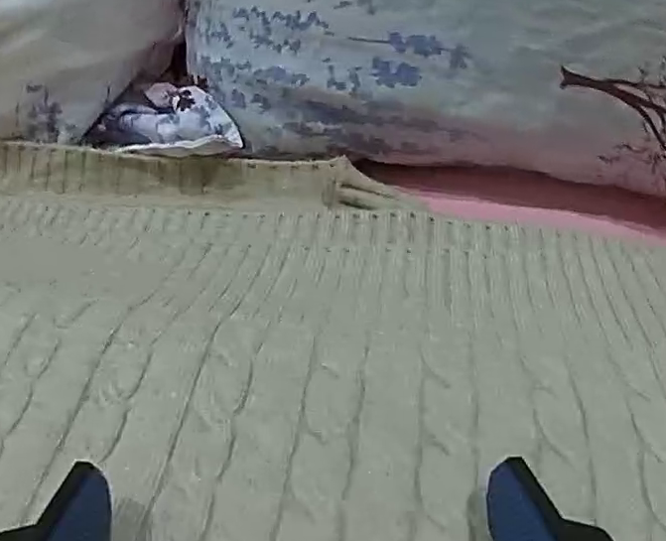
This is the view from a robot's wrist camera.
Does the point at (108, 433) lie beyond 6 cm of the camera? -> Yes.
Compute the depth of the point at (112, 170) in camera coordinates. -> 23.3 cm.
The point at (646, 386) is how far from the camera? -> 14.7 cm.
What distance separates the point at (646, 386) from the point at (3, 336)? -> 18.1 cm.
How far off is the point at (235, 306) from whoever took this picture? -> 17.3 cm.
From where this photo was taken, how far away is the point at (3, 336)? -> 15.9 cm.
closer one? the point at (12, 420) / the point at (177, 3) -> The point at (12, 420).
